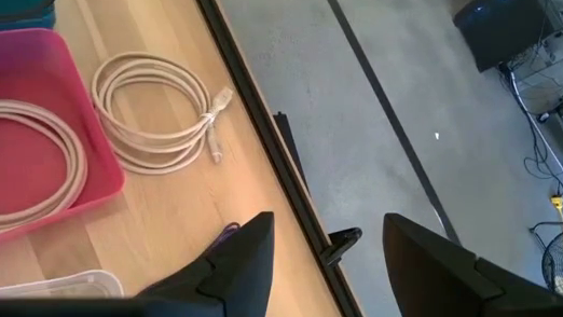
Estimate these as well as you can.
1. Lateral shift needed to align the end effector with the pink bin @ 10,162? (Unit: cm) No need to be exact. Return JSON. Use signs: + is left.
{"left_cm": 31}
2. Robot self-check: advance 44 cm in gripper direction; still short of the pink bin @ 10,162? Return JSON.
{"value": false}
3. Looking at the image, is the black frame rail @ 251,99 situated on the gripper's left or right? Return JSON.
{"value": "left"}
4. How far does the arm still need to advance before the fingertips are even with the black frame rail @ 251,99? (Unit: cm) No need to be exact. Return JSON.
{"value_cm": 42}
